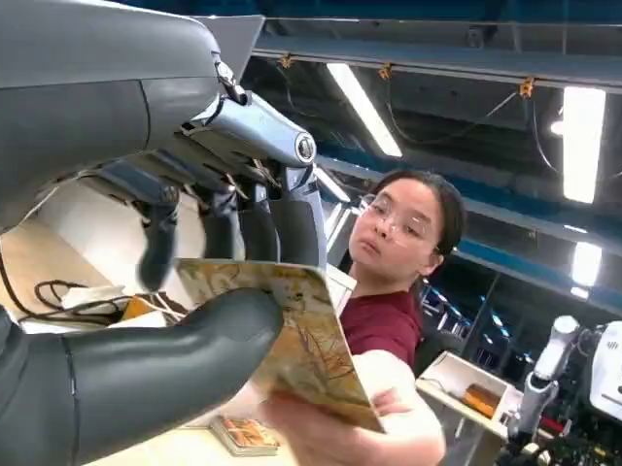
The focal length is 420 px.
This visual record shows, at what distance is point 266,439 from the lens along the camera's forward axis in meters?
0.524

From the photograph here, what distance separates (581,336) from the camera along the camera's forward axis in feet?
6.587

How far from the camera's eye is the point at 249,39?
21.02 inches

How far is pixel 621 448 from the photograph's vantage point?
5.759ft

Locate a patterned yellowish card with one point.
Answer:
(304,335)

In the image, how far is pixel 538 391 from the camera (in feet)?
6.527
